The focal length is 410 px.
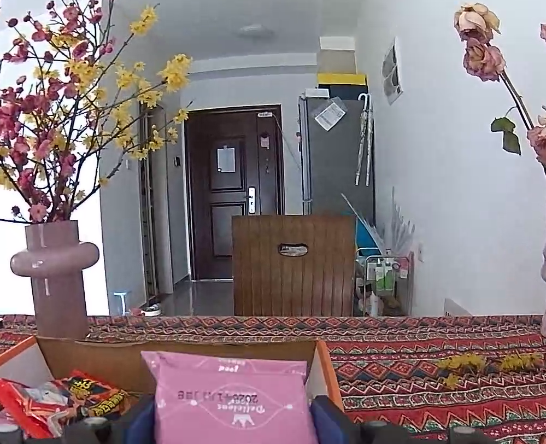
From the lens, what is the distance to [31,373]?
0.364 metres

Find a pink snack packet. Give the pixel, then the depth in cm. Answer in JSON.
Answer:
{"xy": [235, 416], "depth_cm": 11.2}

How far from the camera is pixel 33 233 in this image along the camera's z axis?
0.550m

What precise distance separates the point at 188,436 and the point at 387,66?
2.581m

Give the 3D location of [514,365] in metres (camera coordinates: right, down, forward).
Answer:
(0.325, 0.169, 0.445)

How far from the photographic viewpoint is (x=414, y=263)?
6.650 feet

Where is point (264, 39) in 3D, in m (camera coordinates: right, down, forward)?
(-0.047, -1.932, 3.961)

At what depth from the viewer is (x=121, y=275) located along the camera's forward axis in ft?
10.055

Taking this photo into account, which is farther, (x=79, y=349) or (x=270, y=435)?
(x=79, y=349)

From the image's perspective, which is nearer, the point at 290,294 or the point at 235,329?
the point at 235,329

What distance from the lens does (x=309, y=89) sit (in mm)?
3164

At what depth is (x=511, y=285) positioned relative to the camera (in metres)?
1.003

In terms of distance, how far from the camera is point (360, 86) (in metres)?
3.181

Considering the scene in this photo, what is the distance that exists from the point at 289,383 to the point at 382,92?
9.093 feet

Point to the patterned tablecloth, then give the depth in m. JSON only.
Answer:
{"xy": [481, 405], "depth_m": 0.363}

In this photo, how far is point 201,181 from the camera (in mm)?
4939

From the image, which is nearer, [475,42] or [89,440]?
[89,440]

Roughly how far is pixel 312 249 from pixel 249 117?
388.1 centimetres

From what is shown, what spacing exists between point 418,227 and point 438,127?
0.546m
